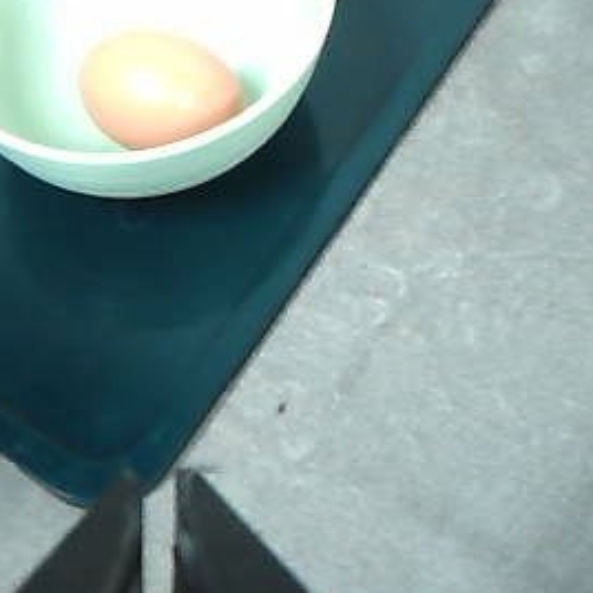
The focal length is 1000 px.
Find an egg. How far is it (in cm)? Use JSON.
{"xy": [153, 89], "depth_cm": 32.9}
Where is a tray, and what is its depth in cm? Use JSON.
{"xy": [76, 324], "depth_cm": 33.4}
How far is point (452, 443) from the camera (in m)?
0.303
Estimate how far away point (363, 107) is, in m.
0.362
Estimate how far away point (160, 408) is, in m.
0.315
